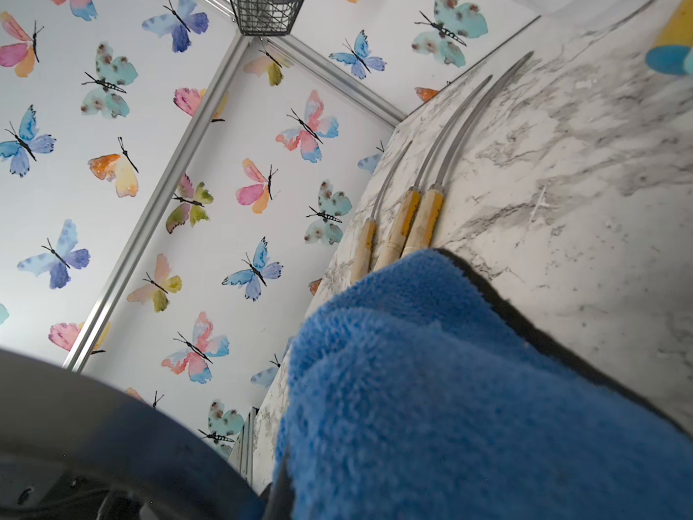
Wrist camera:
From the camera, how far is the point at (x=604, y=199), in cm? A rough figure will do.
21 centimeters

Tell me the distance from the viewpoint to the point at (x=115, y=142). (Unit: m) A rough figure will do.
0.66 meters

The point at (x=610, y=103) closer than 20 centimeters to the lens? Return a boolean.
false

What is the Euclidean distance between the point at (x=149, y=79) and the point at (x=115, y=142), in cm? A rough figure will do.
15 centimeters

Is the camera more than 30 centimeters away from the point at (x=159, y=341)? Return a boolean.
true

